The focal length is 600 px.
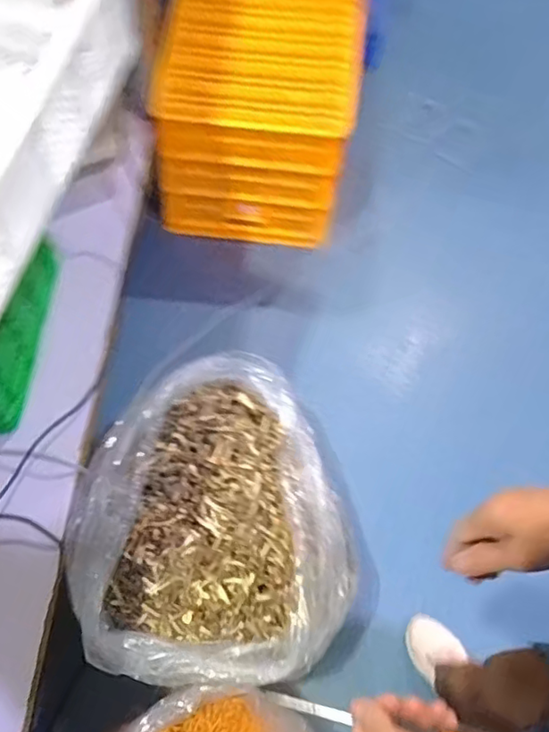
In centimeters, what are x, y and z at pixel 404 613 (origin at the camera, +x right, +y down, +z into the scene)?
(28.7, 54.0, 123.2)

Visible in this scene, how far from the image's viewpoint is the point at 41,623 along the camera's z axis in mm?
901

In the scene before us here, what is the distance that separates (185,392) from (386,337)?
64.9cm

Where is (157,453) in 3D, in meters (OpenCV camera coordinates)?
(-0.206, 0.161, 1.042)

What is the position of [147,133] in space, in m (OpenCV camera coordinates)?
(-0.267, -0.432, 1.403)

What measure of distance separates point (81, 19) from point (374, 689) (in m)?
1.113

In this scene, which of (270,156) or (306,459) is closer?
(306,459)

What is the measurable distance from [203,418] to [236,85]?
2.397 feet

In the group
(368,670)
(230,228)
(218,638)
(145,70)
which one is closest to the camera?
(218,638)

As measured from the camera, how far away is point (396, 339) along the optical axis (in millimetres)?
1571

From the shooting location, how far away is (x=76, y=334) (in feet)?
4.013

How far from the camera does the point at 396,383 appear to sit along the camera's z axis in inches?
63.51

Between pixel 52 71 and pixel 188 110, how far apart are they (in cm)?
72.2

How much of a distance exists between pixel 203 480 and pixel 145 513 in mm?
117

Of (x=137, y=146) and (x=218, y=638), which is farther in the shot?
(x=137, y=146)

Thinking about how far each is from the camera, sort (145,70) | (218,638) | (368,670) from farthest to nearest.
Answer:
1. (145,70)
2. (368,670)
3. (218,638)

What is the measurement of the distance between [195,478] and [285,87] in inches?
33.96

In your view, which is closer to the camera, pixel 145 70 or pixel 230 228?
pixel 145 70

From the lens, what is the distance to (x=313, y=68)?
4.893 feet

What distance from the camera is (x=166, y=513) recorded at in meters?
1.003

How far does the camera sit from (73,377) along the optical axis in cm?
119.8

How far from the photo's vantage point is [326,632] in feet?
2.815

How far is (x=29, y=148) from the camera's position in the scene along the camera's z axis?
66.3 cm
